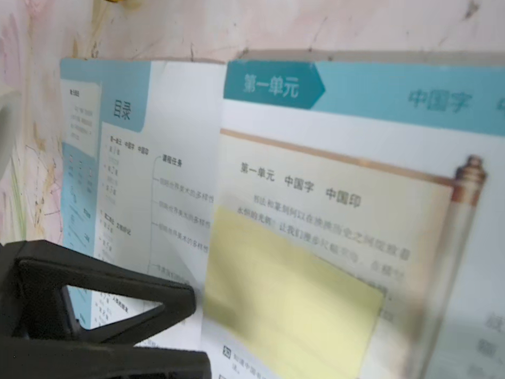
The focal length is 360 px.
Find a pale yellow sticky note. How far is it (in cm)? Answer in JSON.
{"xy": [301, 311], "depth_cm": 13.4}
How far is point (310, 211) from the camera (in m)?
0.126
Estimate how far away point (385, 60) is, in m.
0.103
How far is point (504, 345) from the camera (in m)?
0.090
